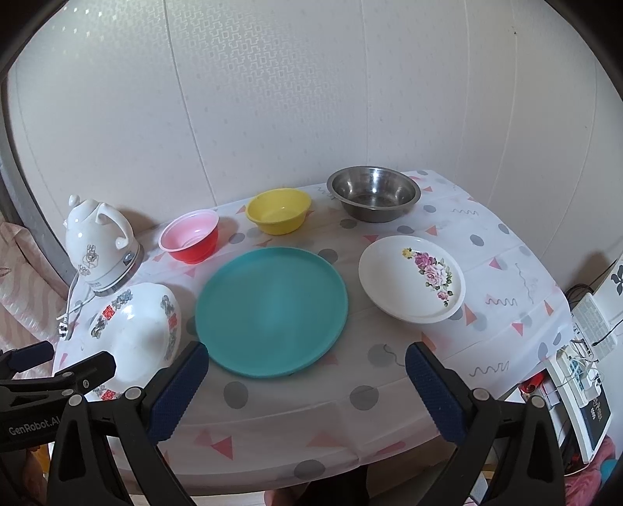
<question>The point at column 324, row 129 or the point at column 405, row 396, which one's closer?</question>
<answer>the point at column 405, row 396</answer>
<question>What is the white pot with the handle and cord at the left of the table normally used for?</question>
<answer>Boiling water</answer>
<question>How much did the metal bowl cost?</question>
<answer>The photo doesn't show a price, so I can't tell.</answer>
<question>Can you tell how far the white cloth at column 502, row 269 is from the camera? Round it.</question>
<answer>0.29 m</answer>
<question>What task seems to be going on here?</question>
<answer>The robot seems to be getting ready to handle or arrange the dishes on the table, though it isn't holding any yet.</answer>
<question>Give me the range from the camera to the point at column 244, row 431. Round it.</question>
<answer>0.19 m</answer>
